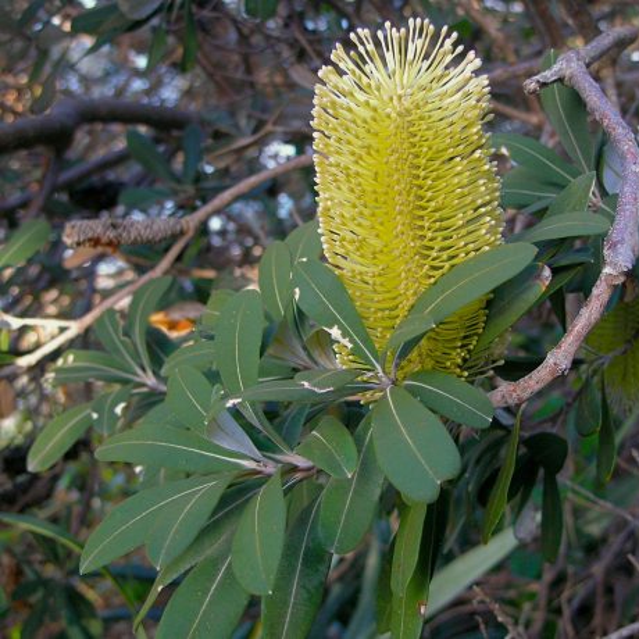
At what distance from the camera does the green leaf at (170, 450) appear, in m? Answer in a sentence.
The camera is separated from the green leaf at (170, 450) by 0.502 meters.
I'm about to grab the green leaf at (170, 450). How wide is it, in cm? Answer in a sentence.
The true width of the green leaf at (170, 450) is 1.6 centimeters.
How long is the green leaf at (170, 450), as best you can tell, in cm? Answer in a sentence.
The overall length of the green leaf at (170, 450) works out to 6.0 centimeters.
